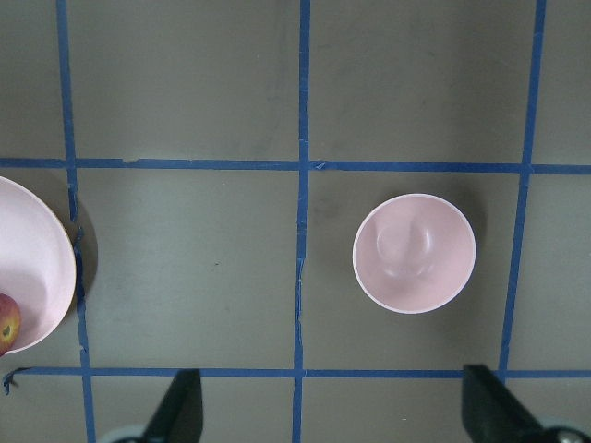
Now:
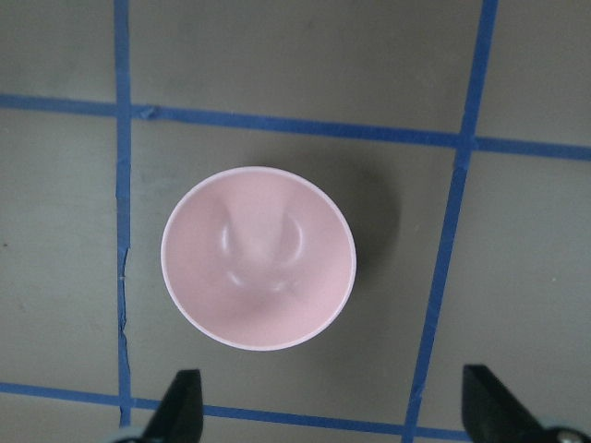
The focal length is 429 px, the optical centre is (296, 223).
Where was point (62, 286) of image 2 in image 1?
[256, 290]
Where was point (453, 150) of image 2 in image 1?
[518, 174]
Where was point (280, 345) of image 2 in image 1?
[428, 309]
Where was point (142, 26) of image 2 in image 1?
[318, 112]
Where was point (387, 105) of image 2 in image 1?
[475, 150]
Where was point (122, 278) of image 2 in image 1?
[299, 280]
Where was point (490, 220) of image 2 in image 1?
[545, 218]
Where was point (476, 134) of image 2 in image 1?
[532, 163]
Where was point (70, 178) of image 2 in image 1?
[266, 213]
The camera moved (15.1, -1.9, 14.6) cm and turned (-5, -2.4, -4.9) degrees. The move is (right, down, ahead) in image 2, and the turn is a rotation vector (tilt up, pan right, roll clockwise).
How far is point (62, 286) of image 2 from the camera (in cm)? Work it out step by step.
In image 1: (256, 290)
Lens distortion: small
With the camera's turn undone = (256, 290) rotated by (5, 2.4, 4.9) degrees = (270, 249)
Disparity in x = 270 - 62 = 208 px
Pixels from centre = 270 - 296 = -26 px
Depth = (focal length × move right - pixels from centre × move ahead) / disparity = (429 × 15.1 - (-26) × 14.6) / 208 = (6477.9 - (-379.6)) / 208 = 6857.5 / 208 = 33.0 cm
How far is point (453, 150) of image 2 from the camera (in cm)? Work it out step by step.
In image 1: (518, 174)
Lens distortion: small
With the camera's turn undone = (518, 174) rotated by (5, 2.4, 4.9) degrees = (549, 155)
Disparity in x = 549 - 453 = 96 px
Pixels from centre = 549 - 296 = 253 px
Depth = (focal length × move right - pixels from centre × move ahead) / disparity = (429 × 15.1 - 253 × 14.6) / 96 = (6477.9 - 3693.8) / 96 = 2784.1 / 96 = 29.0 cm
